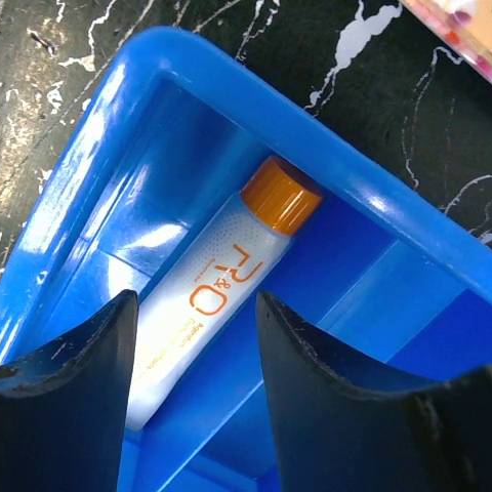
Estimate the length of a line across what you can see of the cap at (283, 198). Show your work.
True size ≈ 2.6 cm
Opposite edges: (254, 174), (308, 218)
Apparent size = √((308 - 254)² + (218 - 174)²) = 70 px
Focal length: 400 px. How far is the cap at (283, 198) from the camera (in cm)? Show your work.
Distance = focal length · true size / apparent size = 400 · 2.6 / 70 = 14.9 cm
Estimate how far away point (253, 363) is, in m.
0.155
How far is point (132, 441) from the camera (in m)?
0.226
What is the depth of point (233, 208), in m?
0.154
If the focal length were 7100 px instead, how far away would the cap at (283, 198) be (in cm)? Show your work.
Distance = focal length · true size / apparent size = 7100 · 2.6 / 70 = 263.7 cm
